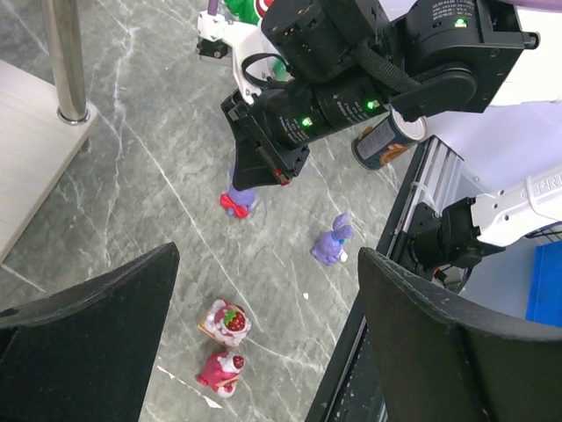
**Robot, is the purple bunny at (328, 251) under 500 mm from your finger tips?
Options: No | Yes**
Yes

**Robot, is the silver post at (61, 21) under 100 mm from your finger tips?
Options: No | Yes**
No

